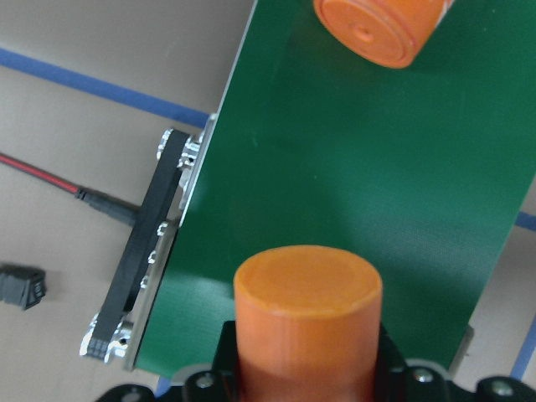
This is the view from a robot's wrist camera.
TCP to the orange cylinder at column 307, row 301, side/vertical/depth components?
Right: 0.0 centimetres, then up: 2.8 centimetres, then back: 2.7 centimetres.

